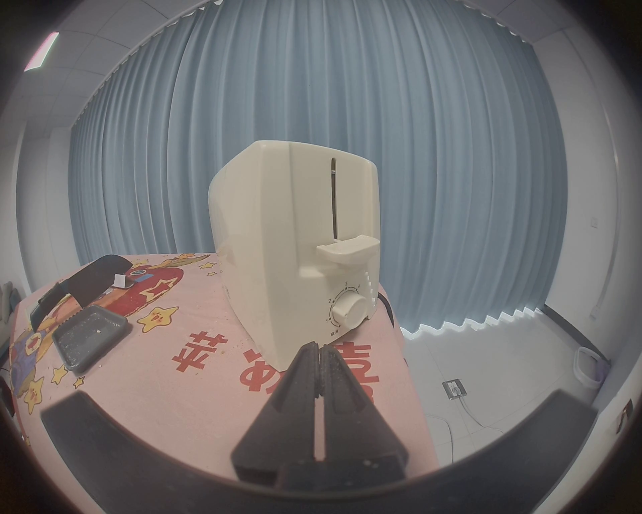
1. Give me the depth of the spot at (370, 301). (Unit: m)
0.162
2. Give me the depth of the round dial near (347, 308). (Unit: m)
0.121
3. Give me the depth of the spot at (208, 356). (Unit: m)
0.127
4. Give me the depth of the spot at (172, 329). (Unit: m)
0.152
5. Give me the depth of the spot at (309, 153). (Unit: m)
0.098
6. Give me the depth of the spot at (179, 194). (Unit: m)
0.871
